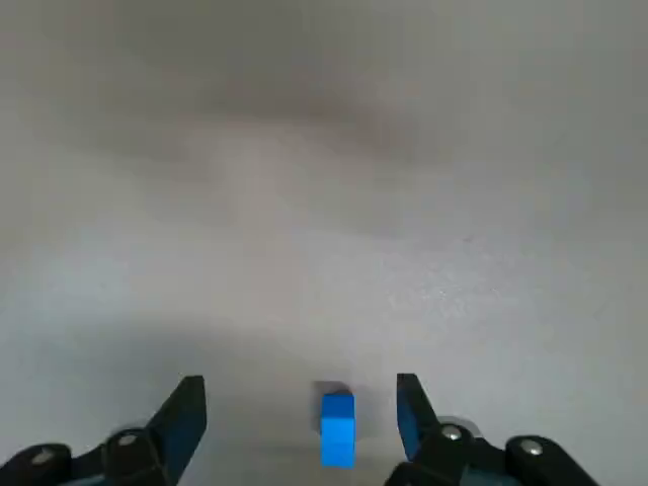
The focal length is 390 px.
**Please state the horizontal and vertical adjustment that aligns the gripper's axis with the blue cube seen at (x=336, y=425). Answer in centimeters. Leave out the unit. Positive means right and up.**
(+1.5, -5.6)

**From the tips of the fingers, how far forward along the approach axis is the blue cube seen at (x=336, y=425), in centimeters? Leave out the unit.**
6.1

